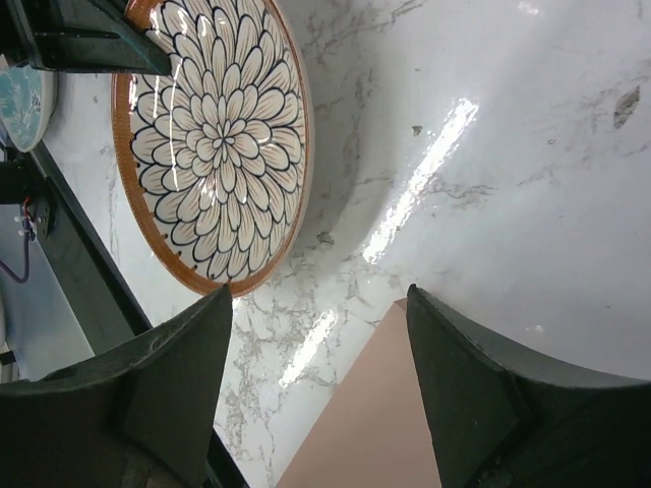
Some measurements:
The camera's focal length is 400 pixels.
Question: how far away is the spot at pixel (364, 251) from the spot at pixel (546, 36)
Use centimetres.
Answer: That's roughly 12.6 cm.

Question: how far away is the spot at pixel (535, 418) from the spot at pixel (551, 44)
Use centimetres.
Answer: That's roughly 14.7 cm.

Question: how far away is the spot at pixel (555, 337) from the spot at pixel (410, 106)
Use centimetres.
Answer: That's roughly 12.2 cm.

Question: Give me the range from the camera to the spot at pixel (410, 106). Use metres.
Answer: Approximately 0.191 m.

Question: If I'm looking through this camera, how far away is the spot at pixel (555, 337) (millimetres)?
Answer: That's 164 mm.

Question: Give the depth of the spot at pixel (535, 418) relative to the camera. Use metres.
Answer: The spot at pixel (535, 418) sits about 0.061 m away.

